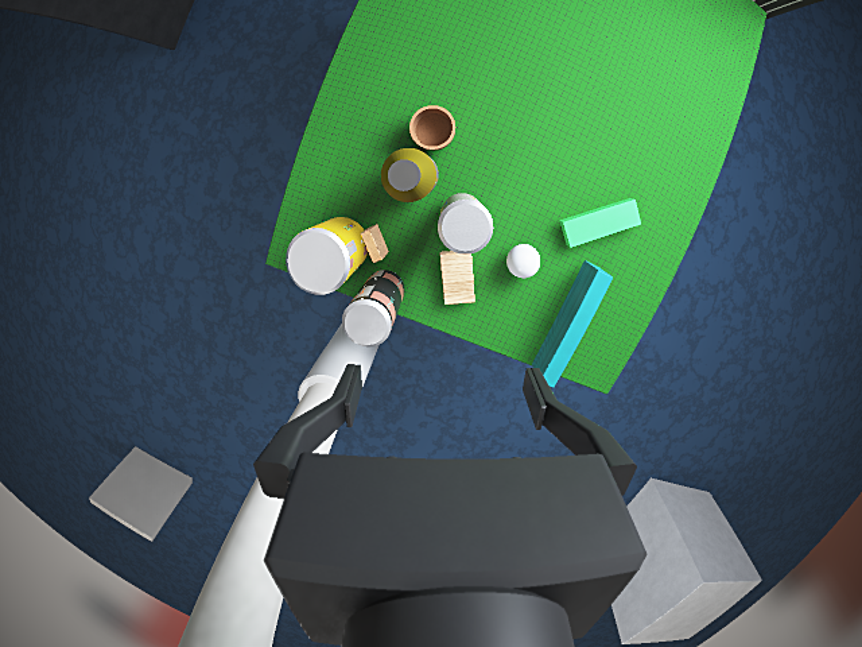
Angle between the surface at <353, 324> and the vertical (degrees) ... 89
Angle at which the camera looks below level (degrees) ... 68
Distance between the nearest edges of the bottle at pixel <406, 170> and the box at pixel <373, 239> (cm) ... 5.2
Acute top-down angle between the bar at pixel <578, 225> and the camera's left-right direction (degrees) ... 21
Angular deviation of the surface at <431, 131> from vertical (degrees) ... 90
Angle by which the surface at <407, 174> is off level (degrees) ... 0
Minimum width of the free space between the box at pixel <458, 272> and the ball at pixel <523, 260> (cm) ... 4.4
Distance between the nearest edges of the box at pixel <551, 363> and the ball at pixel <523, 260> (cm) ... 6.1
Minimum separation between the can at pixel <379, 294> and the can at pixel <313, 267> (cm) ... 1.9
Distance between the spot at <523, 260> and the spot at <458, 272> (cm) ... 8.4
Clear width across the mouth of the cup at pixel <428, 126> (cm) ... 4.6
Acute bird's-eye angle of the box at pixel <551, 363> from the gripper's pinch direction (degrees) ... 71
